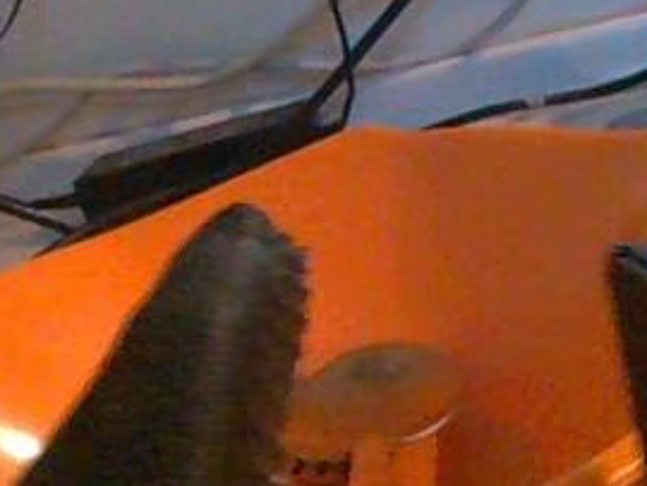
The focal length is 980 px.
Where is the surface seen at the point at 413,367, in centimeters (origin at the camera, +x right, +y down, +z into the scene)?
(2.0, 2.9, 22.6)

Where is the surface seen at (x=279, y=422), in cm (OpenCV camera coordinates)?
(-0.4, 1.5, 8.2)

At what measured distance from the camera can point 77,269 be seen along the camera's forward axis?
26.6cm

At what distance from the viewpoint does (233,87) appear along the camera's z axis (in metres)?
0.539

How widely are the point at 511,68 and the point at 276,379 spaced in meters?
0.450

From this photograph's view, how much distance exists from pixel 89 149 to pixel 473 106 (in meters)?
0.225

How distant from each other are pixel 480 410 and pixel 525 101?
12.52 inches

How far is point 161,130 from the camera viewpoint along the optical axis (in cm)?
55.7

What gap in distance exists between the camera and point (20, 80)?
1.865 feet

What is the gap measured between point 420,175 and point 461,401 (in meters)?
0.072

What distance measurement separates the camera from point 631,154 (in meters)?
0.220

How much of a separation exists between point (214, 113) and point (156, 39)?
5.2cm

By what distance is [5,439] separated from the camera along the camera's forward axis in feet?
0.758

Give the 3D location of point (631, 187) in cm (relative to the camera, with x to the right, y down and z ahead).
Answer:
(6.9, -1.2, 21.6)

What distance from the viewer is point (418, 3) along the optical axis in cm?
51.2

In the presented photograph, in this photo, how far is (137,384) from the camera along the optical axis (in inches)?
2.83

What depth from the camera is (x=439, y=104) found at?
52.0 cm
